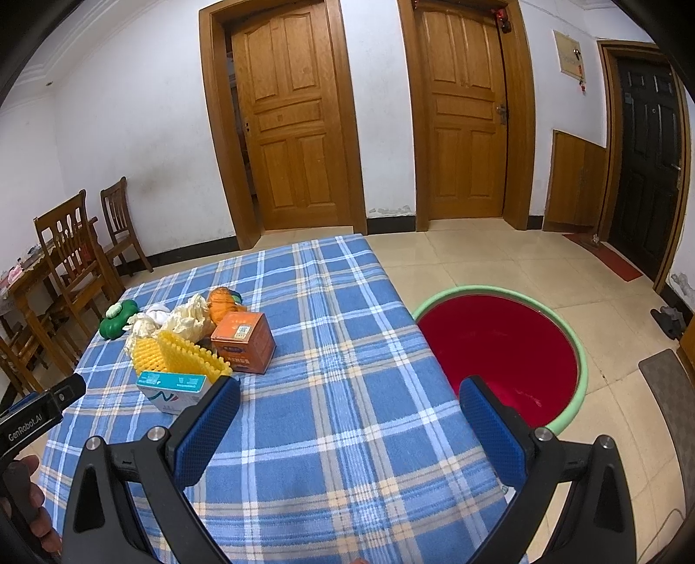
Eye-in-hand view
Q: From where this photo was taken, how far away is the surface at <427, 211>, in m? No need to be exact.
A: 1.8 metres.
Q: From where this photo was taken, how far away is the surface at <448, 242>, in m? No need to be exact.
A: 1.7 metres.
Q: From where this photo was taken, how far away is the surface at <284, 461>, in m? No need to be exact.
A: 0.2 metres.
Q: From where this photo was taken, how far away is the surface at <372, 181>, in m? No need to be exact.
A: 1.7 metres.
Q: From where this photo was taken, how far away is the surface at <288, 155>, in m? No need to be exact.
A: 1.8 metres.
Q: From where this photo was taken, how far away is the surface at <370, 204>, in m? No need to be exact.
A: 1.8 metres.
